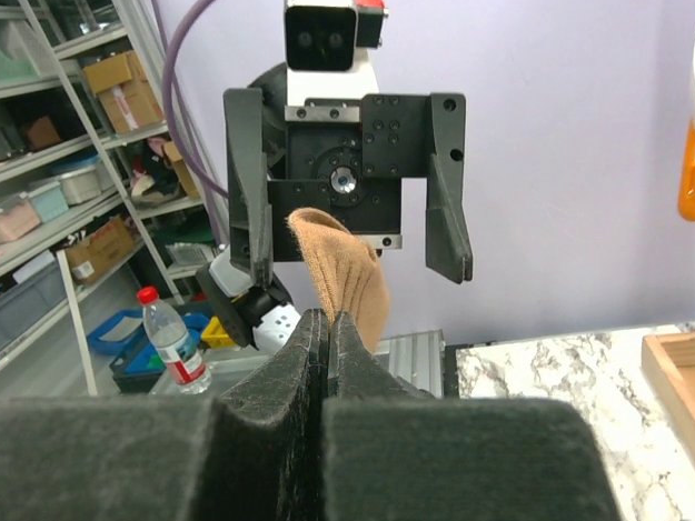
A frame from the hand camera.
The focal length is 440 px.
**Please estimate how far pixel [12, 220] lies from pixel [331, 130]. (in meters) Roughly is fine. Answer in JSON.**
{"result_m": 2.2}

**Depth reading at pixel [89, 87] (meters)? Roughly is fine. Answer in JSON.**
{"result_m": 2.1}

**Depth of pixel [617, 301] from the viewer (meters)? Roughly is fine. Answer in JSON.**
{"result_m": 0.7}

